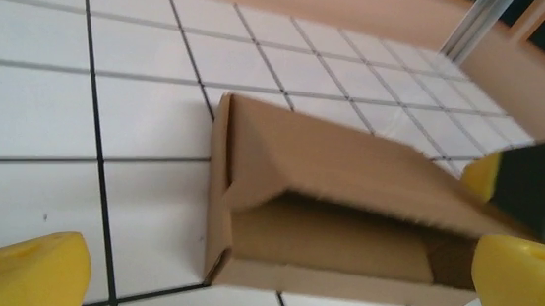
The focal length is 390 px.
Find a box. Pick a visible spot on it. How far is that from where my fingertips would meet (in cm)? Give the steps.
Where the fingertips would meet: at (281, 253), depth ≈ 9.4 cm
Box: at (324, 208), depth ≈ 32.8 cm
Ahead = object depth - fingertip depth = 32.8 - 9.4 = 23.4 cm
Right of the fingertips ≈ 3.9 cm
Down from the fingertips ≈ 4.7 cm
Distance = sqrt(ahead^2 + right^2 + down^2) = sqrt(23.4^2 + 3.9^2 + 4.7^2) = 24.2 cm
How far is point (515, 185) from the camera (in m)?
0.229
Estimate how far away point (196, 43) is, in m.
0.444
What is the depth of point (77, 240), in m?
0.090
